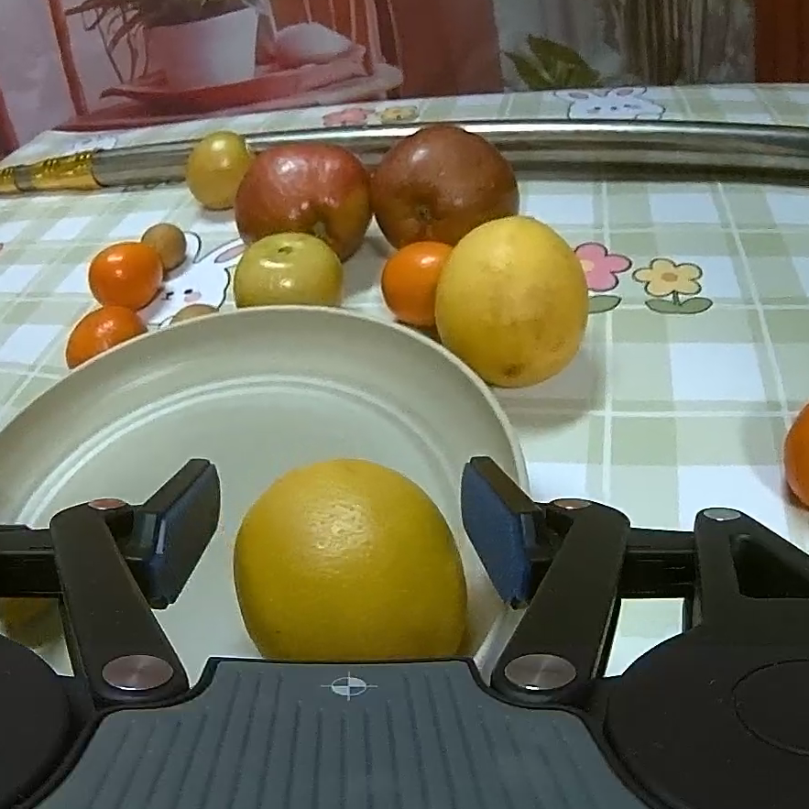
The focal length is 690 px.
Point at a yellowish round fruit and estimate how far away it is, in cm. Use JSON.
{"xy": [349, 566], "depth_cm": 12.4}
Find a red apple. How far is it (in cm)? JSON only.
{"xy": [303, 185], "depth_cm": 31.1}
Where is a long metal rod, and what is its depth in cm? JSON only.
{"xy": [807, 157], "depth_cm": 30.6}
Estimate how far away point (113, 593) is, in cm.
7.2
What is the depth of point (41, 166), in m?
0.525
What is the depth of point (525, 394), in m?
0.243
